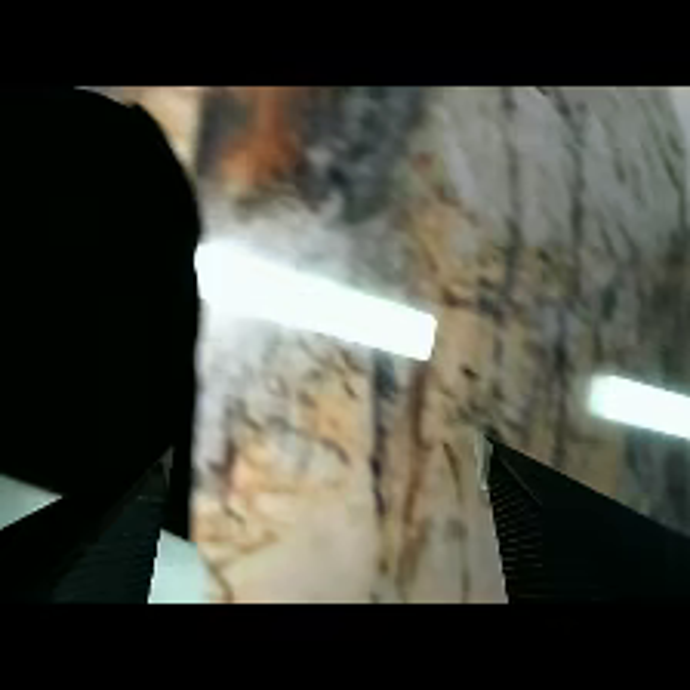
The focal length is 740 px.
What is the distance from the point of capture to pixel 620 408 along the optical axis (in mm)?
531

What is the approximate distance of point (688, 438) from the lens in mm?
566

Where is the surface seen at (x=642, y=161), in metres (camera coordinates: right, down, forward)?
(0.234, -0.143, 0.541)

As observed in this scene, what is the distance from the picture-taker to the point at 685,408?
1.850ft

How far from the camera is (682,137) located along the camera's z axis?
0.57 metres

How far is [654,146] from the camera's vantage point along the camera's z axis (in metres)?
0.55

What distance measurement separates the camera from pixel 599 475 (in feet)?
1.71

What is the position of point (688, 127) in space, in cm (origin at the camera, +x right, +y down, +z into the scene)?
(28.6, -17.9, 57.7)

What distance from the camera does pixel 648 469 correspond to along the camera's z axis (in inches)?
21.47

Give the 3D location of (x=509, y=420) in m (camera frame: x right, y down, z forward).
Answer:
(0.121, 0.041, 0.478)

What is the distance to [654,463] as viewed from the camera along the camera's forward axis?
549 millimetres

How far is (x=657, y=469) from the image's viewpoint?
55.0 cm
